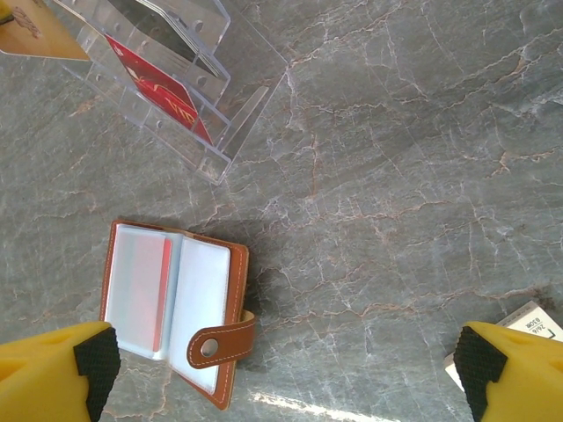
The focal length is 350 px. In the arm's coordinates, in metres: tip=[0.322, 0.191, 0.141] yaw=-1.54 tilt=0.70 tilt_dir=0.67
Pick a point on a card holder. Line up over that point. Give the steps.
Card holder: pixel (176, 303)
Spot straight below the gripper: (382, 283)
Offset right in the picture ≈ -0.147 m
Offset up in the picture ≈ -0.019 m
Picture right, in the arm's axes = (cos(yaw), sin(yaw)) = (cos(-1.54), sin(-1.54)) = (0.031, -1.000)
Picture up, in the arm's axes = (-sin(yaw), cos(yaw)) = (1.000, 0.031)
Move = offset right · picture right + offset up · picture up = -0.147 · (0.031, -1.000) + (-0.019) · (1.000, 0.031) = (-0.024, 0.146) m
Target = tip + move = (0.322, 0.191) + (-0.024, 0.146) = (0.298, 0.337) m
Length of the move = √((-0.024)² + 0.146²) = 0.148 m
Lined up before moving (within 0.02 m)? 0.148 ≥ 0.02, so no
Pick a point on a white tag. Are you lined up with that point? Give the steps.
White tag: pixel (528, 321)
Spot straight below the gripper: (382, 283)
Offset right in the picture ≈ 0.071 m
Offset up in the picture ≈ -0.012 m
Picture right, in the arm's axes = (cos(yaw), sin(yaw)) = (cos(-1.54), sin(-1.54)) = (0.031, -1.000)
Picture up, in the arm's axes = (-sin(yaw), cos(yaw)) = (1.000, 0.031)
Move = offset right · picture right + offset up · picture up = 0.071 · (0.031, -1.000) + (-0.012) · (1.000, 0.031) = (-0.010, -0.071) m
Target = tip + move = (0.322, 0.191) + (-0.010, -0.071) = (0.312, 0.120) m
Length of the move = √((-0.010)² + (-0.071)²) = 0.072 m
Lined up (within 0.02 m)? 0.072 ≥ 0.02, so no
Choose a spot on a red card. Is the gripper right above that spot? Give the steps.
Red card: pixel (158, 88)
Spot straight below the gripper: (382, 283)
Offset right in the picture ≈ -0.121 m
Offset up in the picture ≈ 0.123 m
Picture right, in the arm's axes = (cos(yaw), sin(yaw)) = (cos(-1.54), sin(-1.54)) = (0.031, -1.000)
Picture up, in the arm's axes = (-sin(yaw), cos(yaw)) = (1.000, 0.031)
Move = offset right · picture right + offset up · picture up = -0.121 · (0.031, -1.000) + 0.123 · (1.000, 0.031) = (0.119, 0.125) m
Target = tip + move = (0.322, 0.191) + (0.119, 0.125) = (0.441, 0.316) m
Length of the move = √(0.119² + 0.125²) = 0.173 m
Lined up (within 0.02 m)? 0.173 ≥ 0.02, so no
